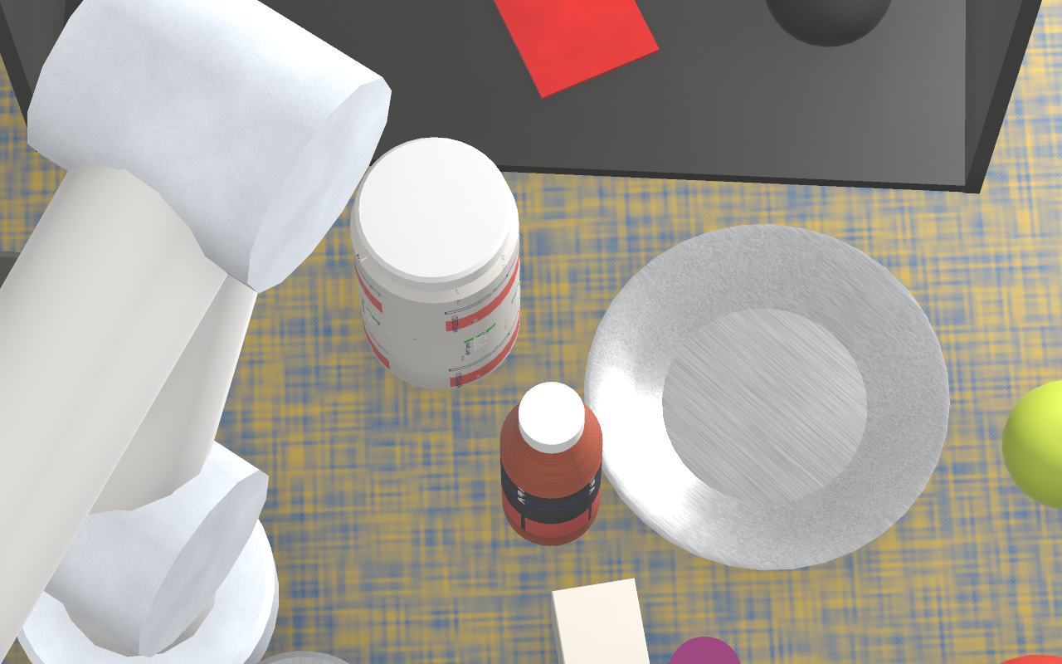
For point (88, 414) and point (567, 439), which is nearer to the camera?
point (88, 414)

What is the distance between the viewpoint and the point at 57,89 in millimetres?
1274

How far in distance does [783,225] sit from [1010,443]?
0.558 feet

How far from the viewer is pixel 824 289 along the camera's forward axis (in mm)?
1668

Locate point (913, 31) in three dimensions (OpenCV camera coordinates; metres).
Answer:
(0.196, -0.154, 1.719)

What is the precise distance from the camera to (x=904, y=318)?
165.6 centimetres

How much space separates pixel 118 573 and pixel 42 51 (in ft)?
1.144

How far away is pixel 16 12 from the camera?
1.584 m

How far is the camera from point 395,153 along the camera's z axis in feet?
5.068

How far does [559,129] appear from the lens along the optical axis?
5.580 feet

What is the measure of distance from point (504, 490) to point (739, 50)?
276 millimetres

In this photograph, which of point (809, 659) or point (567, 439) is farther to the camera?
point (809, 659)

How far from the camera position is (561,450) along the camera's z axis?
1524 mm

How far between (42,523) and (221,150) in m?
0.163

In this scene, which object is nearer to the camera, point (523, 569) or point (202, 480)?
point (202, 480)

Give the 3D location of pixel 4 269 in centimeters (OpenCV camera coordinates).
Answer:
(-25.1, -3.0, 159.7)

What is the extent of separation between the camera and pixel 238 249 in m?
1.267
